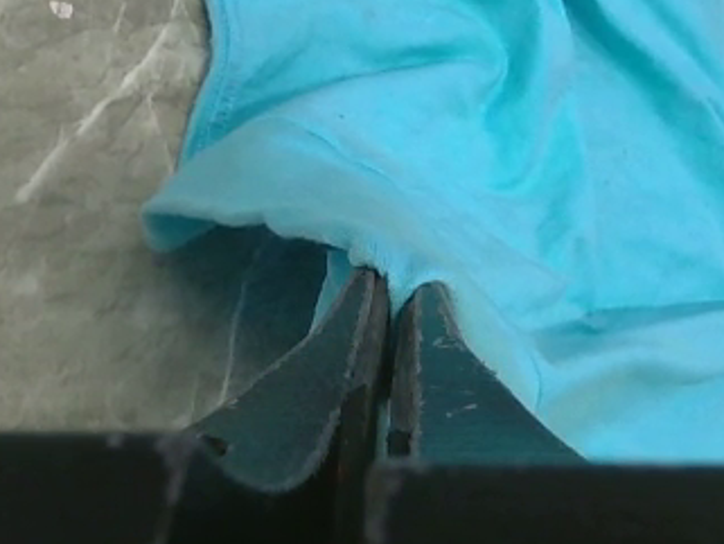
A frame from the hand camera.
Can you measure the surface at (10, 80) to the surface at (479, 28)?

The estimated distance from the surface at (479, 28) to the surface at (10, 80) is 19.4 cm.

Find the depth of the surface at (418, 16).

From the lens, the surface at (418, 16) is about 36.5 cm away.

The surface at (10, 80) — depth?

The surface at (10, 80) sits 28.0 cm from the camera.

Between the surface at (287, 19) and the surface at (506, 62), which is further from where the shot was taken?

Out of the surface at (506, 62) and the surface at (287, 19), the one further from the camera is the surface at (506, 62).

Please report the distance between the lens and the surface at (452, 143).

Relative to the camera, the surface at (452, 143) sits at a depth of 35.7 cm.

Of the surface at (479, 28) and the surface at (359, 355), which lies nearer to the camera?

Between the surface at (479, 28) and the surface at (359, 355), the one that comes first in depth is the surface at (359, 355).

